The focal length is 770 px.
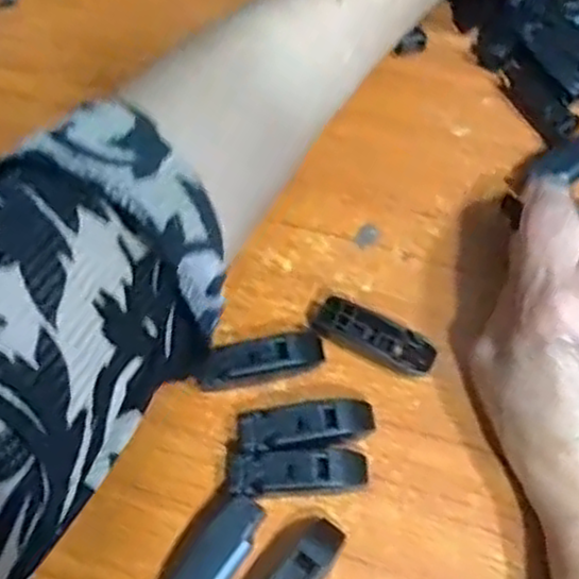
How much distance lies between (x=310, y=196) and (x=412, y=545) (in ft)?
0.558

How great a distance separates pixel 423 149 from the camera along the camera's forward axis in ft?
1.286

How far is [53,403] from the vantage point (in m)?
0.207

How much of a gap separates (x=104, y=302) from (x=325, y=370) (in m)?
0.135

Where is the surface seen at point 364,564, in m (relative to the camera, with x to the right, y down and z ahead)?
(0.030, 0.110, 0.313)

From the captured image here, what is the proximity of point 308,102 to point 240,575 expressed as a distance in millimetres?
189

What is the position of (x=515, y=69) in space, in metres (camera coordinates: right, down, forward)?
(0.120, -0.116, 0.398)

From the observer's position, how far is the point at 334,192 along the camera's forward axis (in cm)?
38.5

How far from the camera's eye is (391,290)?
36.2 cm

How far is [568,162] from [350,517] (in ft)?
0.649

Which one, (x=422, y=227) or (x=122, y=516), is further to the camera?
(x=422, y=227)

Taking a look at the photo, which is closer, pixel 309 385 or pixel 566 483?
pixel 566 483

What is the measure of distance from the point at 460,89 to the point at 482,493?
0.212 m

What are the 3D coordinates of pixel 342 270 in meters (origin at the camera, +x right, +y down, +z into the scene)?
(0.025, -0.009, 0.368)

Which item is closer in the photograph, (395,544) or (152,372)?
(152,372)

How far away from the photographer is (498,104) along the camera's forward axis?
15.89 inches

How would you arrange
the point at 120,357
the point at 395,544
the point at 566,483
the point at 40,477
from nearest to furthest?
the point at 40,477, the point at 120,357, the point at 566,483, the point at 395,544

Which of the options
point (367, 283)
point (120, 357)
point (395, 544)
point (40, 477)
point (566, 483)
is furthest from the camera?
point (367, 283)

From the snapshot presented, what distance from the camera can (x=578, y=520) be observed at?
0.279 meters

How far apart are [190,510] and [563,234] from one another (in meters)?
0.188

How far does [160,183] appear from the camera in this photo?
0.800ft

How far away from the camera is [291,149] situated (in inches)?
11.91

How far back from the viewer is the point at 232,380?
0.345 metres
